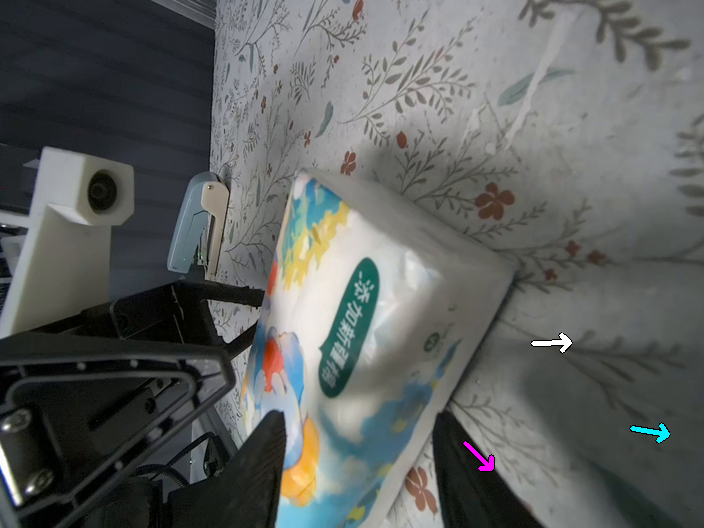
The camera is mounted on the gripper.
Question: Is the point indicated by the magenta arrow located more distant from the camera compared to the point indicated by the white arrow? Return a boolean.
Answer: False

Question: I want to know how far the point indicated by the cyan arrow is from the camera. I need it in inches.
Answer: 2.9 inches.

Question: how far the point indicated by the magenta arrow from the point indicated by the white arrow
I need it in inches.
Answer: 1.9 inches.

